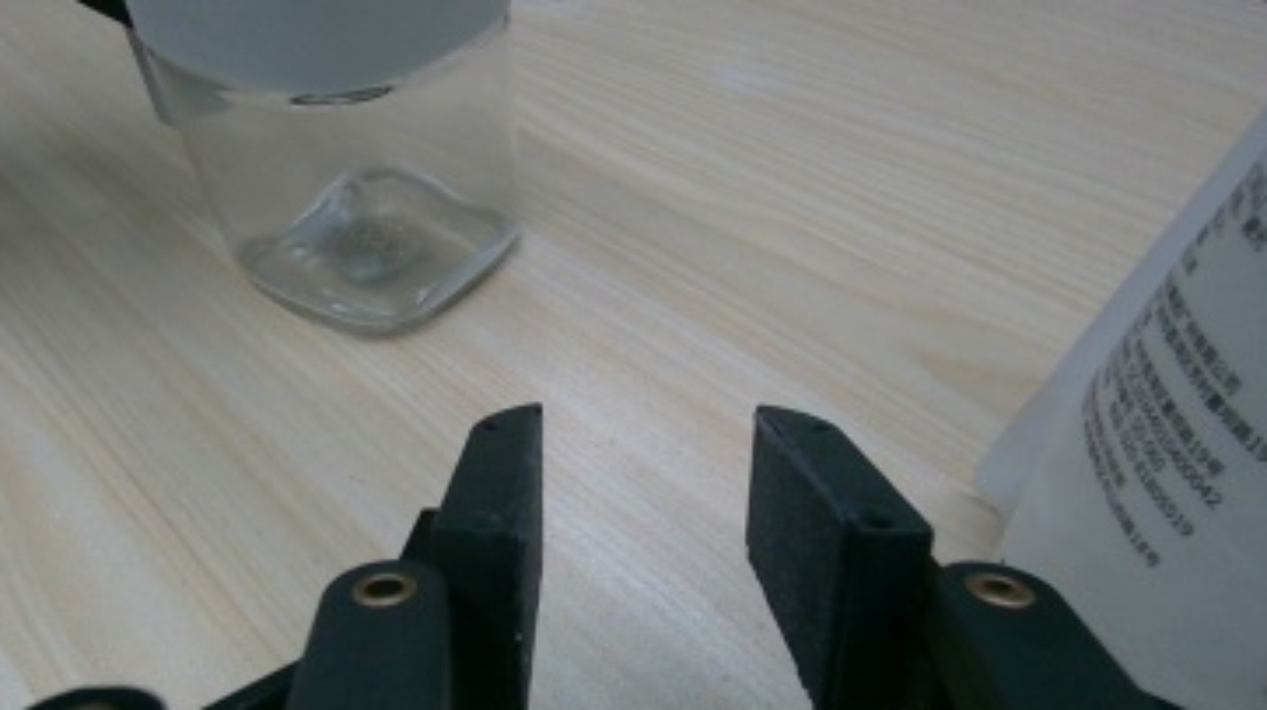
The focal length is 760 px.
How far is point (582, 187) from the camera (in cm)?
25.2
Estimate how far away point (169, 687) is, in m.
0.141
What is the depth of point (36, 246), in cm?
22.6
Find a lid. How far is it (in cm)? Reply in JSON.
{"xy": [320, 47], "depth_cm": 14.5}
